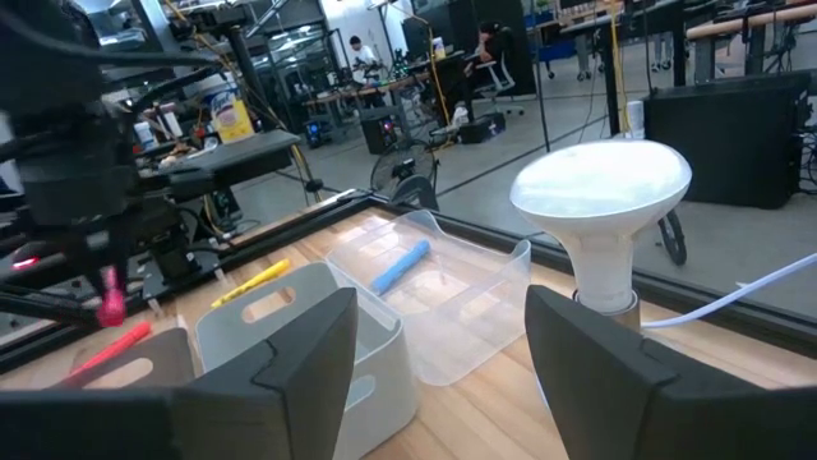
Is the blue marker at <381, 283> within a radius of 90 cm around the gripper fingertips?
Yes.
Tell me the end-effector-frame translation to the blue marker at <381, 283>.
Left by 4.5 cm, down by 18.6 cm, forward by 36.7 cm.
